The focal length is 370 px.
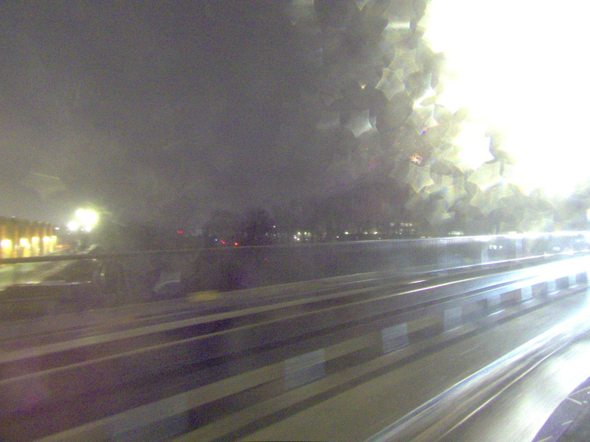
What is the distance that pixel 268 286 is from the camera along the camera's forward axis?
2493 inches

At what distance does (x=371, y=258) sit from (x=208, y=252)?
403cm

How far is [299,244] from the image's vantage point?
6.81 m

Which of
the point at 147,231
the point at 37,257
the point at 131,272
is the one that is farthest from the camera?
the point at 147,231

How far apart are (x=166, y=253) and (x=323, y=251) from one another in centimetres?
318

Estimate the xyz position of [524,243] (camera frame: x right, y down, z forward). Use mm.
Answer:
(8228, 782, 13399)

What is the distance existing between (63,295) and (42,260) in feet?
153

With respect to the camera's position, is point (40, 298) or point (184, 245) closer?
point (184, 245)

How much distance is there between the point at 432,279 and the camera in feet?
29.2

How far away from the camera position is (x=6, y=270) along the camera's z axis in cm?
389

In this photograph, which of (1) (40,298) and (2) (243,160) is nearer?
(2) (243,160)

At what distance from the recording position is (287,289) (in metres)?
60.0

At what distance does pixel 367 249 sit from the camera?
8.10 metres

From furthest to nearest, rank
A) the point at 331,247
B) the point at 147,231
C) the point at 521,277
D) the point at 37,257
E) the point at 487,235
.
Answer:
the point at 147,231
the point at 487,235
the point at 331,247
the point at 521,277
the point at 37,257

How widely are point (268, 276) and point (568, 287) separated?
71.2 meters

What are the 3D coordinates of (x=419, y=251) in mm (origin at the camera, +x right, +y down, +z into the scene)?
(3157, 728, 9381)

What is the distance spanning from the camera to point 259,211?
55.7 metres

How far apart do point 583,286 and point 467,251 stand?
3.11 metres

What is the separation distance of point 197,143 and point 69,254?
3.38 meters

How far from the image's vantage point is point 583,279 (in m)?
9.03

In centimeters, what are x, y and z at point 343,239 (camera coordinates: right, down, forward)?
(103, 39, 780)

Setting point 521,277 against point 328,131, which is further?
point 521,277

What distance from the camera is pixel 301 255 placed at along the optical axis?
685 centimetres
